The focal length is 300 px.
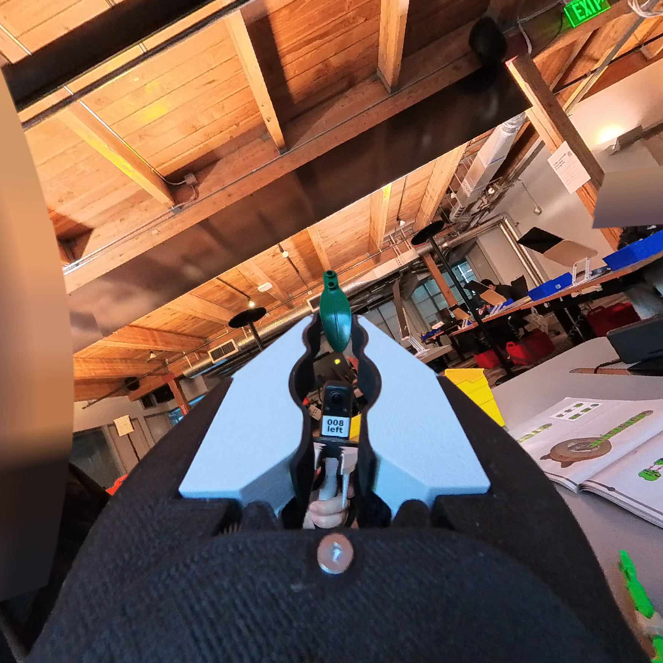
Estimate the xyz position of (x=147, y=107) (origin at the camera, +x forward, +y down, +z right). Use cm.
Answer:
(249.3, -174.7, -142.9)

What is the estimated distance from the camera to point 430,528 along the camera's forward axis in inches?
2.17

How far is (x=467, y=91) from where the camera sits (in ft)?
10.156

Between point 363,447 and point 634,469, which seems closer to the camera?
point 363,447

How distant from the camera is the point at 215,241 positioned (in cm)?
343.9

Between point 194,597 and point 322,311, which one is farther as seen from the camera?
point 322,311

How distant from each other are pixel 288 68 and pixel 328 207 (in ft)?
4.048

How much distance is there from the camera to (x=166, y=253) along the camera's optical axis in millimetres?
3437

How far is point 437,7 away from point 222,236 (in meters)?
2.915

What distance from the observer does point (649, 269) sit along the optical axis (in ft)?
6.334

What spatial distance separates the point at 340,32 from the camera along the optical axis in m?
2.631

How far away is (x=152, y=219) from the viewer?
326.8cm

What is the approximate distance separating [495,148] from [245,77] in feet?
10.876

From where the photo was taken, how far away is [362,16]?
258.6cm

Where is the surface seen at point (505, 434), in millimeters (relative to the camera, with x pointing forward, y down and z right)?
(73, 26, 44)

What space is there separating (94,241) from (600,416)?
4252 millimetres

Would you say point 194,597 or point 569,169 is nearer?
point 194,597

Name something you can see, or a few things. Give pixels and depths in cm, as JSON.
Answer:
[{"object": "open instruction booklet", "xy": [624, 458], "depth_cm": 26.7}, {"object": "dark green lego leaf", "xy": [333, 313], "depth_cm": 14.8}]
